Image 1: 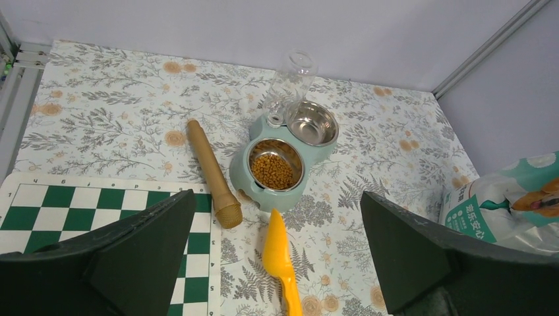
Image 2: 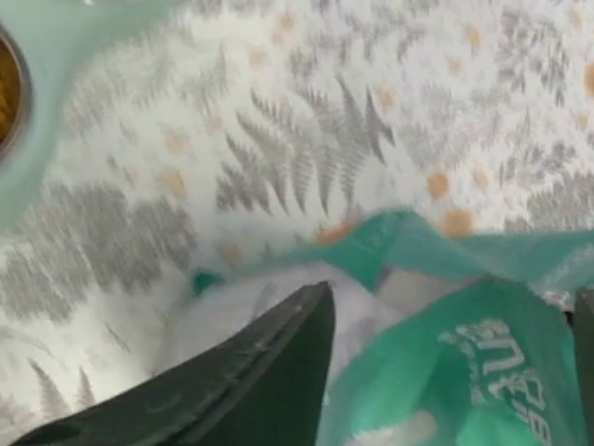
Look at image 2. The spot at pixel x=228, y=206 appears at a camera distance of 20.5 inches.
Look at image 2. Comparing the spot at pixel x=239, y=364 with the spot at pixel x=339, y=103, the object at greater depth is the spot at pixel x=339, y=103.
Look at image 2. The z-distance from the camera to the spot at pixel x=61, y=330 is 18.5 inches.
